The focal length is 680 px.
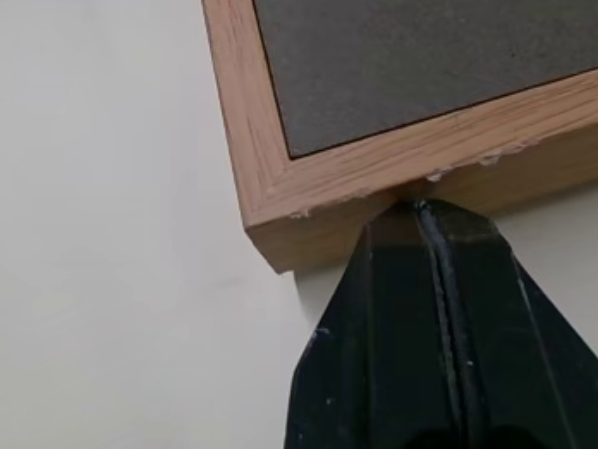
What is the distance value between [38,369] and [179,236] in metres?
0.033

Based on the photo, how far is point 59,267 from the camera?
13.5 centimetres

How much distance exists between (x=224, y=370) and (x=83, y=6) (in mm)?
102

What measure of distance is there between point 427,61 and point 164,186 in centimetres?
6.1

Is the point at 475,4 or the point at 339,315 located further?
the point at 475,4

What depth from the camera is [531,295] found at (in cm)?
7.1

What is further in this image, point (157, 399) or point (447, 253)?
point (157, 399)

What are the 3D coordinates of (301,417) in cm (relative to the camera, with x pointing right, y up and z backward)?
(0.0, -1.7, -6.3)

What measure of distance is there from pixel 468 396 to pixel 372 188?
0.039 meters

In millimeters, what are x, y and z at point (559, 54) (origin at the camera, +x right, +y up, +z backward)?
(40, 26, -100)

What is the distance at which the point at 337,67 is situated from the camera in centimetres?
10.4

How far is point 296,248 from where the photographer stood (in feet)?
0.342

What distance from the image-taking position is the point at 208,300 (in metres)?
0.125

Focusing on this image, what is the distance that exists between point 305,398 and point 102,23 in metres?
0.129

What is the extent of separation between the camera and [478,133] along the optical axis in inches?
3.73

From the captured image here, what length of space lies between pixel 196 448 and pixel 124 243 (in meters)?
0.041

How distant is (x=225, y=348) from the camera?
120 millimetres

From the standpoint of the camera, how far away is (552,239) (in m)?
0.114

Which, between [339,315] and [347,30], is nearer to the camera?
[339,315]

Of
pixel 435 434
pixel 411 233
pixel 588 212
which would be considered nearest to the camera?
pixel 435 434

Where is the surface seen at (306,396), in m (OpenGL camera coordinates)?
(0.001, -0.016, -0.065)

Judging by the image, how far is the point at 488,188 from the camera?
10.0cm

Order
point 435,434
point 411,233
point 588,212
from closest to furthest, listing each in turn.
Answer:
point 435,434 → point 411,233 → point 588,212
